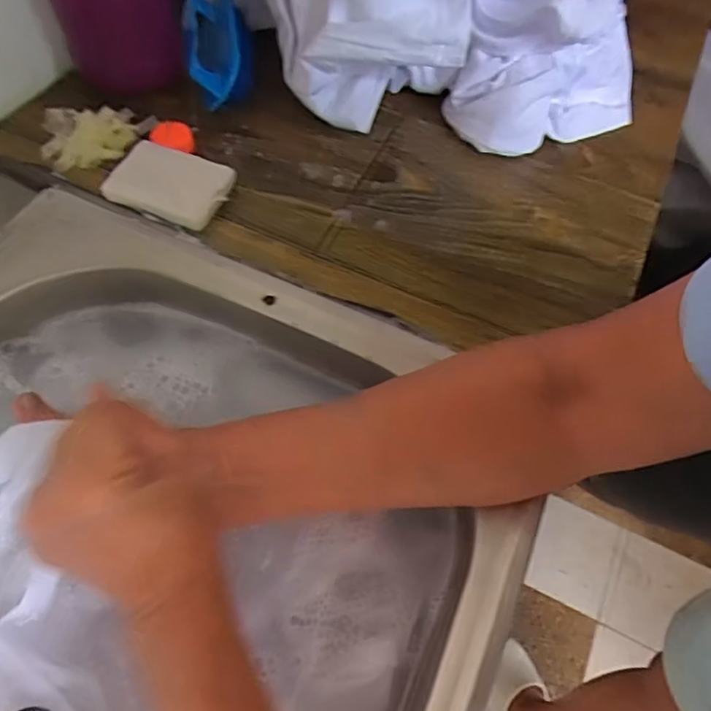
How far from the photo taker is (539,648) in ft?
3.406

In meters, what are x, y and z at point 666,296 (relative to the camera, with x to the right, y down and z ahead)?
(0.142, -0.027, 0.259)

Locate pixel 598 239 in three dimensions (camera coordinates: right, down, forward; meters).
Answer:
(0.185, -0.088, 0.433)

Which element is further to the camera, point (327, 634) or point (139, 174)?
point (139, 174)

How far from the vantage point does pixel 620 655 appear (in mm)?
1031

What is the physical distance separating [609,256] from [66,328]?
0.402 m

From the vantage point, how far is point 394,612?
1.082 ft

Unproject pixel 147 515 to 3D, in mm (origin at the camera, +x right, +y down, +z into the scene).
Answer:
(-92, 71, 252)

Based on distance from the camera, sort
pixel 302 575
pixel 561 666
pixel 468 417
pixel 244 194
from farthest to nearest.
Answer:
pixel 561 666
pixel 244 194
pixel 302 575
pixel 468 417

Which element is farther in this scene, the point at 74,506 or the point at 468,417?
the point at 468,417

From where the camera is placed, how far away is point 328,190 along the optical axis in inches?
17.37

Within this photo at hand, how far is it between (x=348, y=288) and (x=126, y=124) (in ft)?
0.746

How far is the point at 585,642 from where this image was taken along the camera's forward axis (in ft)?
3.438

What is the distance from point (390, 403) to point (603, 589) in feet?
3.325

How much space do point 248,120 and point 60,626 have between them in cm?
38.3

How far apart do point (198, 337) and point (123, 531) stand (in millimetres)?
193

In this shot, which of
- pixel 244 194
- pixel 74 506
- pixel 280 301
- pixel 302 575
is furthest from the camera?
pixel 244 194

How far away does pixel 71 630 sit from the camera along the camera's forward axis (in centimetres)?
31.6

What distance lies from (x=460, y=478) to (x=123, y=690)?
0.216 m

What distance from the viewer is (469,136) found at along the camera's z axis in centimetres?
46.4

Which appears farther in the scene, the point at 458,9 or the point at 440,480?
the point at 458,9

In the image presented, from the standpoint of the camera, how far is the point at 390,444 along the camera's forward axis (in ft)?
0.989

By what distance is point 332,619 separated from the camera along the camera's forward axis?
0.325 m
